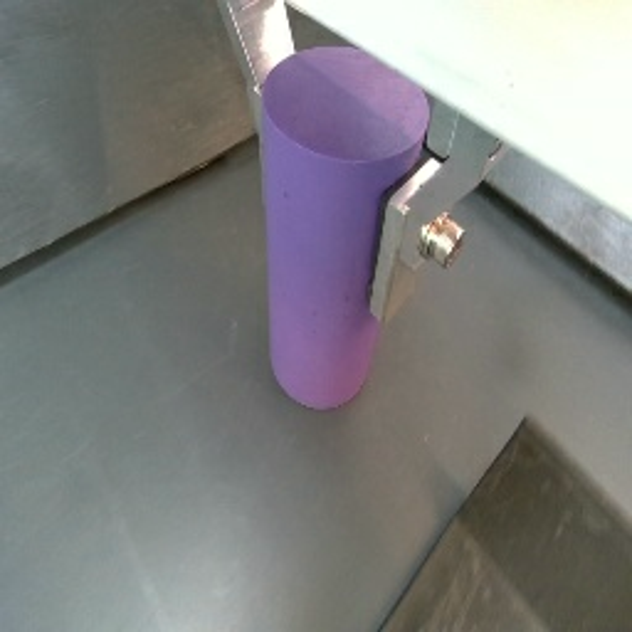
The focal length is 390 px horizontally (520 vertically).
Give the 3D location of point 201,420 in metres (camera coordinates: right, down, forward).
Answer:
(-0.048, 0.034, 0.171)

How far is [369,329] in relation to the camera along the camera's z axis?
163 millimetres

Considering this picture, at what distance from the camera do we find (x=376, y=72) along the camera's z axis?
0.134 metres

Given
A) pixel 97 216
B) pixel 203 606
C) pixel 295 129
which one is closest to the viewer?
pixel 295 129

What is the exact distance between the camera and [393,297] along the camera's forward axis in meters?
0.142

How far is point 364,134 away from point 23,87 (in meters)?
0.186

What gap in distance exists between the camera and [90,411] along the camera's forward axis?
17.0 cm

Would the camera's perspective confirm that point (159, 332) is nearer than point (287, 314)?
No

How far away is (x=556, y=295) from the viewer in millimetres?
220

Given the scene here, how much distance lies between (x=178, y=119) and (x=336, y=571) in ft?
0.677

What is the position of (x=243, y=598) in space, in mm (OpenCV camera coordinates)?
(-24, 77, 140)

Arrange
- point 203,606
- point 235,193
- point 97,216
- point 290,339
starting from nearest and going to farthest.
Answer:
point 203,606, point 290,339, point 97,216, point 235,193

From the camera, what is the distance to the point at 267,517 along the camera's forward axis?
0.154 m

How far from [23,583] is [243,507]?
0.262 feet

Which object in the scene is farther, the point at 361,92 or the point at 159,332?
the point at 159,332

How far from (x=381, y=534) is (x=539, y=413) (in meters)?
0.092

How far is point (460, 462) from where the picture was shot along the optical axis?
169 millimetres

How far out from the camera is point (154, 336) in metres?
0.191

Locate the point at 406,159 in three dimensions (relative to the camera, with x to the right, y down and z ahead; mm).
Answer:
(29, -36, 116)

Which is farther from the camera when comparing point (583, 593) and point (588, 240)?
point (588, 240)

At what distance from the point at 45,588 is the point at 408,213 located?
15.9cm

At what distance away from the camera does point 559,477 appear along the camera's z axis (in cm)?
13.3

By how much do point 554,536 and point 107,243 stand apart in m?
0.235
